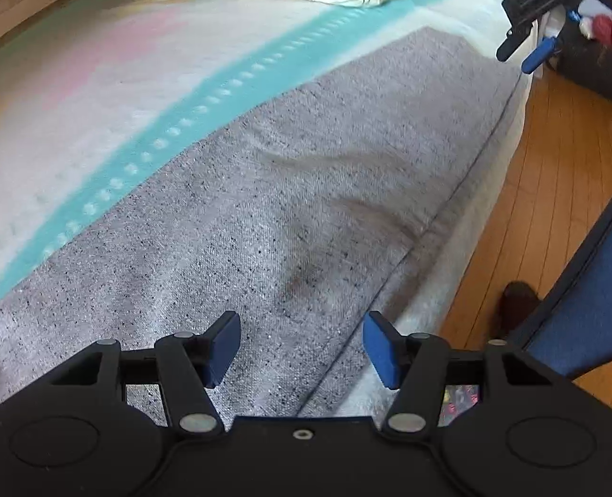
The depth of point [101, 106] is 0.348 m.
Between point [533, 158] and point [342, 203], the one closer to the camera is point [342, 203].
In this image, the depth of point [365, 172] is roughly 0.231 m.
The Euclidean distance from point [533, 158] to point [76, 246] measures 0.925 m.
